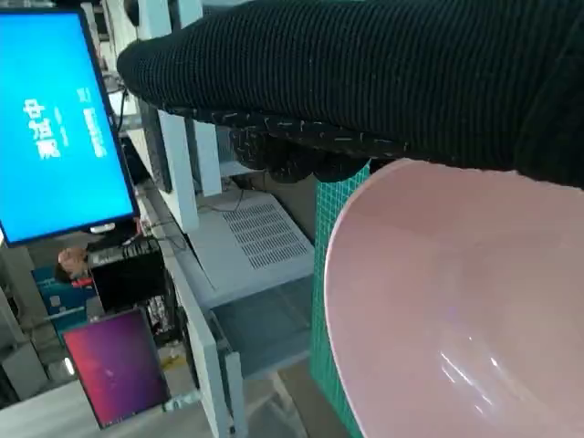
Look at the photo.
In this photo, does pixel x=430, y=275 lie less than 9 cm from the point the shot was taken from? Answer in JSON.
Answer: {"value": false}
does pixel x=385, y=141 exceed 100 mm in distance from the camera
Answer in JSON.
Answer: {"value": false}
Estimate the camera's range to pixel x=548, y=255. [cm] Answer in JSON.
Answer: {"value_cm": 14.6}
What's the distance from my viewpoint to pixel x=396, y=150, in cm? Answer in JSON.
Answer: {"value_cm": 6.2}
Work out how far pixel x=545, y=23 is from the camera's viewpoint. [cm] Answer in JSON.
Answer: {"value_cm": 4.3}
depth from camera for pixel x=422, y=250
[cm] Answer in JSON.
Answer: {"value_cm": 17.3}
